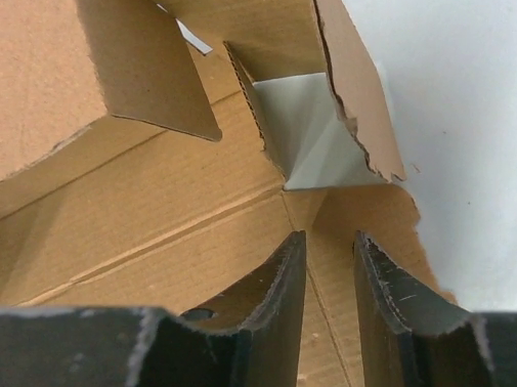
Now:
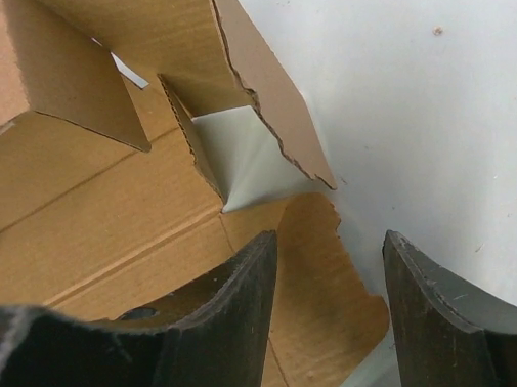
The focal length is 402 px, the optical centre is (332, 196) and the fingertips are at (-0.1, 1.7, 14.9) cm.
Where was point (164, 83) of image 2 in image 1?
[230, 51]
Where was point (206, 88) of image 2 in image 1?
[272, 56]
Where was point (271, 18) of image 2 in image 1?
out of view
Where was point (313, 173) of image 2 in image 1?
[389, 173]
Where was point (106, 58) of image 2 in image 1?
[173, 28]
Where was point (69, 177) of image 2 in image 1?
[127, 139]
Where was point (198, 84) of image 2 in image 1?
[264, 52]
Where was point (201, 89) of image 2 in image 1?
[266, 56]
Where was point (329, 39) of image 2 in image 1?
out of view
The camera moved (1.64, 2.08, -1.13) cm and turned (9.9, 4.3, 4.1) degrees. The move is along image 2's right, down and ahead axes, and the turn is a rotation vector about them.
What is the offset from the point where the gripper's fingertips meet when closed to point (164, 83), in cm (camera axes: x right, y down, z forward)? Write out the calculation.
In image 1: (230, 51)
Lens distortion: small
With the camera's turn undone = (230, 51) rotated by (-9.9, -4.3, -4.1) degrees = (195, 132)
Shift in y = 132 − 83 = 49 px
Pixels from centre = 132 − 196 = -64 px
Depth = (focal length × move down − pixels from centre × move ahead) ÷ shift = (402 × 2.08 − (-64) × (-1.13)) ÷ 49 = (836.16 − 72.32) ÷ 49 = 763.84 ÷ 49 = 15.6 cm
Right of the camera = (x − centre x) × depth ÷ focal length = (164 − 332) × 15.6 ÷ 402 = -6.5 cm
Down from the camera = (y − centre y) × depth ÷ focal length = (83 − 196) × 15.6 ÷ 402 = -4.4 cm
Offset = (right, down, depth) − fingertips = (-6.5, -4.4, 15.6) − (-0.1, 1.7, 14.9) = (-6.4, -6.1, 0.7) cm
Between the fingers? no
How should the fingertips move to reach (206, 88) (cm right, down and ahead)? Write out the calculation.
In image 1: (272, 56)
Lens distortion: small
With the camera's turn undone = (272, 56) rotated by (-9.9, -4.3, -4.1) degrees = (237, 134)
Shift in y = 134 − 88 = 46 px
Pixels from centre = 134 − 196 = -62 px
Depth = (focal length × move down − pixels from centre × move ahead) ÷ shift = (402 × 2.08 − (-62) × (-1.13)) ÷ 46 = (836.16 − 70.06) ÷ 46 = 766.1 ÷ 46 = 16.7 cm
Right of the camera = (x − centre x) × depth ÷ focal length = (206 − 332) × 16.7 ÷ 402 = -5.2 cm
Down from the camera = (y − centre y) × depth ÷ focal length = (88 − 196) × 16.7 ÷ 402 = -4.5 cm
Offset = (right, down, depth) − fingertips = (-5.2, -4.5, 16.7) − (-0.1, 1.7, 14.9) = (-5.1, -6.2, 1.8) cm
Between the fingers? no
